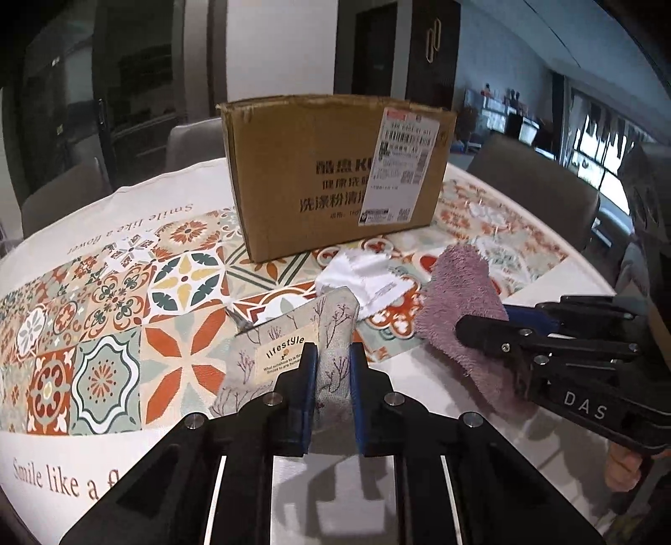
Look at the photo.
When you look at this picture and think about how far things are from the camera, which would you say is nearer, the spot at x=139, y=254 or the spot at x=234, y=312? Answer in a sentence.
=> Measured from the camera, the closer of the spot at x=139, y=254 and the spot at x=234, y=312 is the spot at x=234, y=312.
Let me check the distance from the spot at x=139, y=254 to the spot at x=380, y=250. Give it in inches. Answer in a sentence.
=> Taking depth into account, the spot at x=139, y=254 and the spot at x=380, y=250 are 11.6 in apart.
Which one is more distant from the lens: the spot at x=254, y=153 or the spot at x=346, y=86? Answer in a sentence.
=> When the spot at x=254, y=153 and the spot at x=346, y=86 are compared by camera distance, the farther is the spot at x=346, y=86.
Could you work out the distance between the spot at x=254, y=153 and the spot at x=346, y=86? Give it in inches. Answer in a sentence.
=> The direct distance between the spot at x=254, y=153 and the spot at x=346, y=86 works out to 144.4 in.
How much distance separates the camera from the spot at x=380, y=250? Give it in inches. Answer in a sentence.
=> The spot at x=380, y=250 has a depth from the camera of 10.7 in.
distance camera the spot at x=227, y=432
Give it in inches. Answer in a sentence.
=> As far as I can tell, the spot at x=227, y=432 is 2.7 in from the camera.
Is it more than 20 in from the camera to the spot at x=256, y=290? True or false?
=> False.
